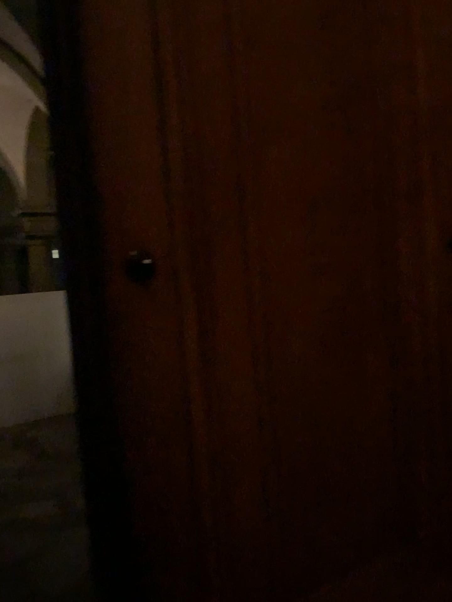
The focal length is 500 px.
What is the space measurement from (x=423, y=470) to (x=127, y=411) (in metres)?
0.96

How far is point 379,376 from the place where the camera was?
1384 millimetres

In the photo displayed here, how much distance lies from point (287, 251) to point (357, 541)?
80 cm

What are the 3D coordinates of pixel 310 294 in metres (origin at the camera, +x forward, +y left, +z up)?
(1.24, -0.21, 0.00)

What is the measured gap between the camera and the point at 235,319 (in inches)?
42.6

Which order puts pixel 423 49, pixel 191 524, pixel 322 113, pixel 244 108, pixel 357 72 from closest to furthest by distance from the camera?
pixel 191 524
pixel 244 108
pixel 322 113
pixel 357 72
pixel 423 49

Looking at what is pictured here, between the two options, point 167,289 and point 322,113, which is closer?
point 167,289

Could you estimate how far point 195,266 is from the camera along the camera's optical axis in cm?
104

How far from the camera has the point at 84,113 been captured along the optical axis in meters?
0.92

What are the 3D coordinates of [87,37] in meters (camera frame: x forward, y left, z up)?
(0.91, 0.25, 0.47)

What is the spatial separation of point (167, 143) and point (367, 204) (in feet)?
2.04

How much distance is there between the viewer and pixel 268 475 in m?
1.14

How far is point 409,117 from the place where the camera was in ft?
4.70

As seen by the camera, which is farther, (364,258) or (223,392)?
(364,258)

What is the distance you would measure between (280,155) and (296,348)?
0.46m

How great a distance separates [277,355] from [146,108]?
619 millimetres

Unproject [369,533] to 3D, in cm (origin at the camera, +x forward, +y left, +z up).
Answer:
(136, -39, -65)

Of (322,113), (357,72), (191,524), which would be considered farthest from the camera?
(357,72)

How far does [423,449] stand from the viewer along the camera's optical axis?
4.75 feet

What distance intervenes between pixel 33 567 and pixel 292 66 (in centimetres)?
410

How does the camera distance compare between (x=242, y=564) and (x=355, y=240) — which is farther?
(x=355, y=240)

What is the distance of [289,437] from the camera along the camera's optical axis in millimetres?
1213

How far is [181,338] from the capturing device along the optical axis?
3.26ft
